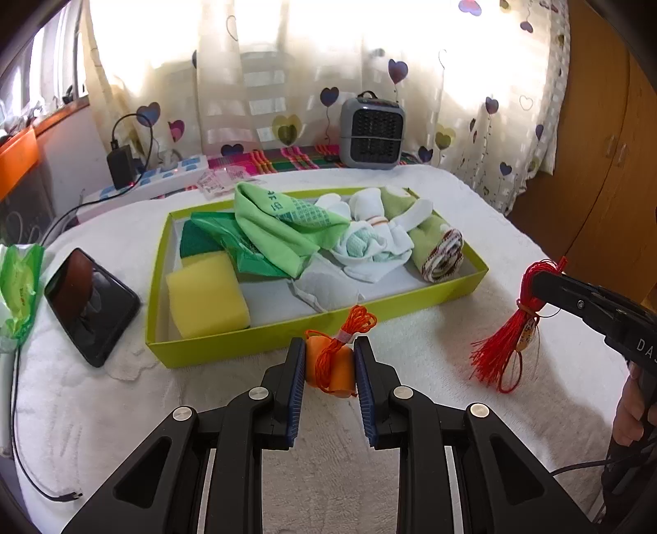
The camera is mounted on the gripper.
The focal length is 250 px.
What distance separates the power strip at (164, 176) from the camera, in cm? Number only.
31.8

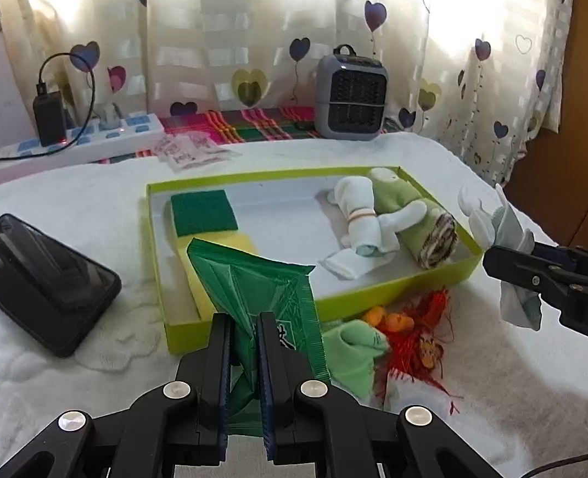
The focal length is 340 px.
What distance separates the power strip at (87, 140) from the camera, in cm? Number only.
36.6

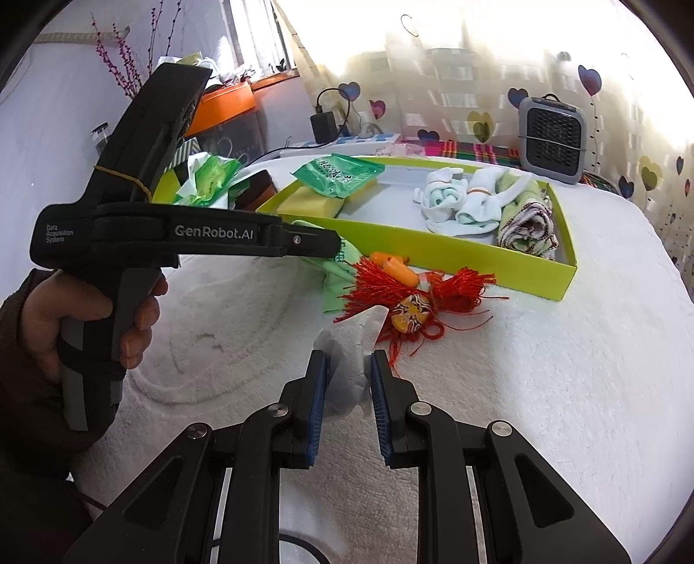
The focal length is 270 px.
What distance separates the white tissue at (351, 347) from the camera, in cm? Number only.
11.6

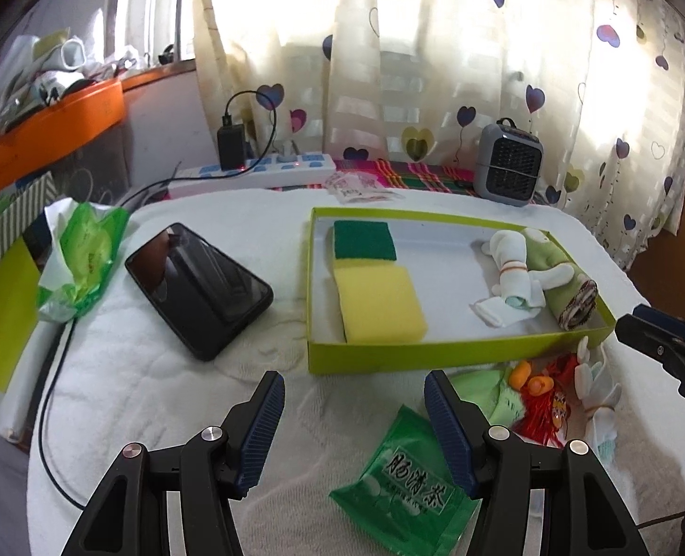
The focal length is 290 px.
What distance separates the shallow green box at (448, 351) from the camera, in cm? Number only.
16.2

